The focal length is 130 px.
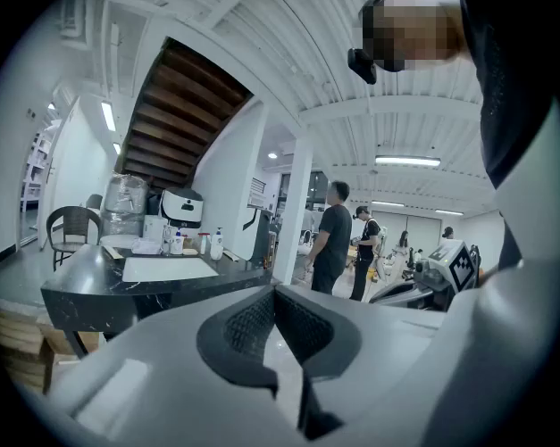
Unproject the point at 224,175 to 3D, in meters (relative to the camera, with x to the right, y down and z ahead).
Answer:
(-0.747, -0.655, 1.685)

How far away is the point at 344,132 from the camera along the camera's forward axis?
6.547 ft

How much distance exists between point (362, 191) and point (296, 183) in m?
3.780

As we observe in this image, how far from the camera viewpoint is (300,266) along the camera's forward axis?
2.742 meters

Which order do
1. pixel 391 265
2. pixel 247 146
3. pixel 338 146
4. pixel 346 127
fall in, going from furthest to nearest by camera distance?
pixel 391 265 → pixel 338 146 → pixel 346 127 → pixel 247 146

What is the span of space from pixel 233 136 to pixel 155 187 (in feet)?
5.933

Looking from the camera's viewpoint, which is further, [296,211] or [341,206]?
[296,211]

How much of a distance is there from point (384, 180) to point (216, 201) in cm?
436.6

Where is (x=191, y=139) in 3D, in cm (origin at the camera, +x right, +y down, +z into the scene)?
(-141.9, -136.0, 172.4)

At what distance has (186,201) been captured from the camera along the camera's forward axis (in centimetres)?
149.8

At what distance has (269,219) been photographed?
214.3 centimetres

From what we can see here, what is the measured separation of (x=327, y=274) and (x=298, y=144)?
2062mm

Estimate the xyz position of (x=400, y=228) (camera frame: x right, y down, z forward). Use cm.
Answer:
(462.2, 21.2, 419.9)

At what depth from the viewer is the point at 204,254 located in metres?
0.848

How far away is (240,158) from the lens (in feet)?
4.997

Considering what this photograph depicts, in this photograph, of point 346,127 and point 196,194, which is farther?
point 346,127

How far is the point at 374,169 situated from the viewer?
253.5 centimetres

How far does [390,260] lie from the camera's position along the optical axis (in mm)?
4126

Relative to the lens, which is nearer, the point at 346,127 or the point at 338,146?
the point at 346,127

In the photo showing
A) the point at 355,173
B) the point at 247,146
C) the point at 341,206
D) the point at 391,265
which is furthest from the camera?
the point at 391,265

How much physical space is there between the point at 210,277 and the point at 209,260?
0.256m

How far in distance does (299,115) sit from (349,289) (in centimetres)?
353.1

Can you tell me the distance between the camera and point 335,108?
55.51 inches
